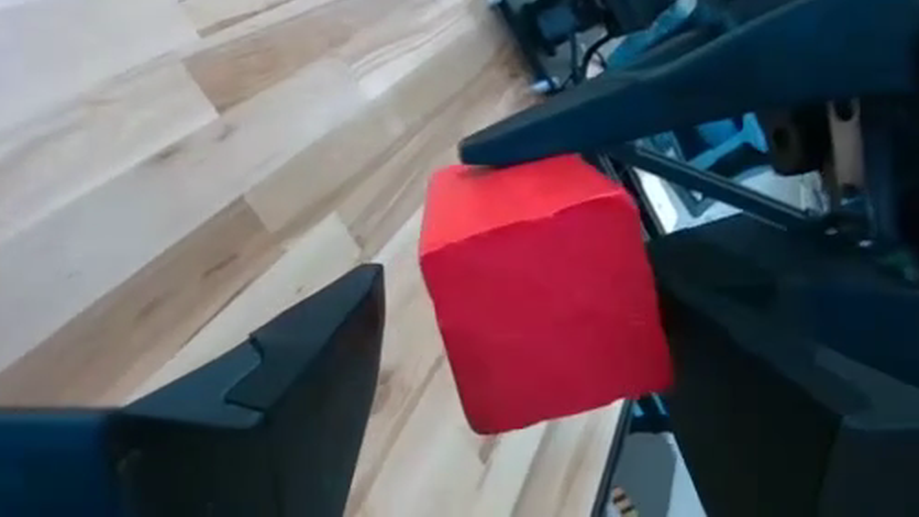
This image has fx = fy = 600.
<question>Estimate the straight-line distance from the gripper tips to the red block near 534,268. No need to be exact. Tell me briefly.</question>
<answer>I'd put it at 3cm.</answer>
